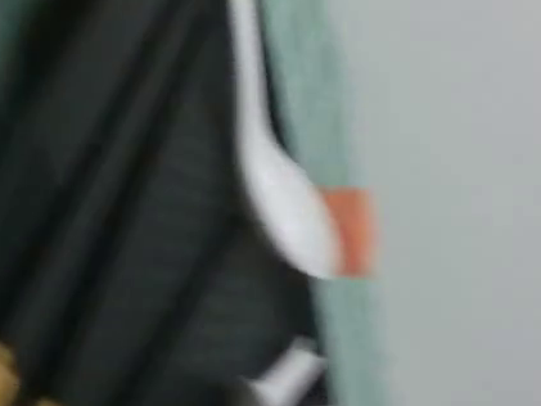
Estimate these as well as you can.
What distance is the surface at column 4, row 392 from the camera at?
0.288 m
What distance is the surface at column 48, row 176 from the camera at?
0.273 m
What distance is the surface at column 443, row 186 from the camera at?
0.789 m
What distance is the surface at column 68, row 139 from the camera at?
0.289 m
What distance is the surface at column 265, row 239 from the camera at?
0.546 m
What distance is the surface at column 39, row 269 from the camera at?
0.318 m
